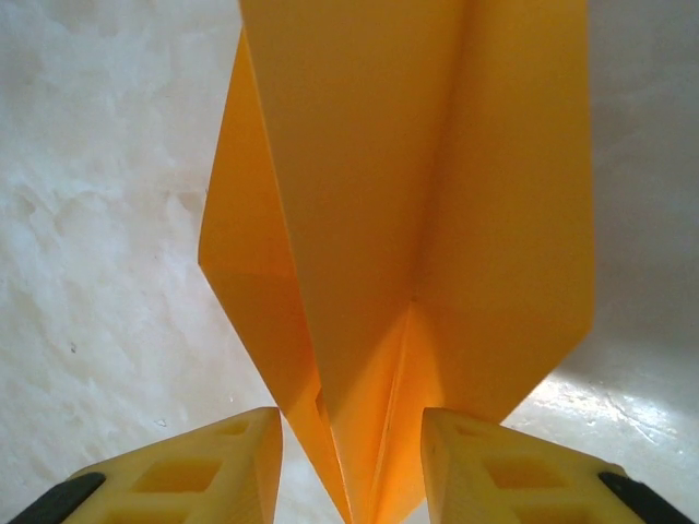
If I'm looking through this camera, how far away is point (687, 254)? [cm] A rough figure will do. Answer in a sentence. Point (687, 254) sits 9 centimeters from the camera.
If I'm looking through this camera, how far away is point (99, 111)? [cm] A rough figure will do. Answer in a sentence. Point (99, 111) sits 15 centimeters from the camera.
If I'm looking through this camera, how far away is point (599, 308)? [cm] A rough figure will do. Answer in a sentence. Point (599, 308) sits 10 centimeters from the camera.
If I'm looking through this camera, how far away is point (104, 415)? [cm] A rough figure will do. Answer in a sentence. Point (104, 415) sits 20 centimeters from the camera.
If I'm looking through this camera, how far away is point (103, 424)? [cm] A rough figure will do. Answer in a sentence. Point (103, 424) sits 21 centimeters from the camera.
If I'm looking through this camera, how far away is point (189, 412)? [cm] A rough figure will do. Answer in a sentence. Point (189, 412) sits 17 centimeters from the camera.
